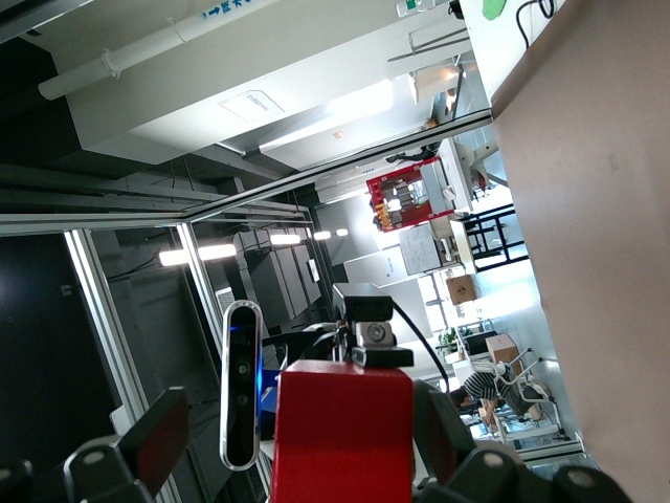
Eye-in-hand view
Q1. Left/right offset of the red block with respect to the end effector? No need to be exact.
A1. Around 13 millimeters to the right.

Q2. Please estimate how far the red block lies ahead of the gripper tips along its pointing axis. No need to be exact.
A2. Still 14 millimeters.

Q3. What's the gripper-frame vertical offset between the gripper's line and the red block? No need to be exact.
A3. You need 23 millimeters down.

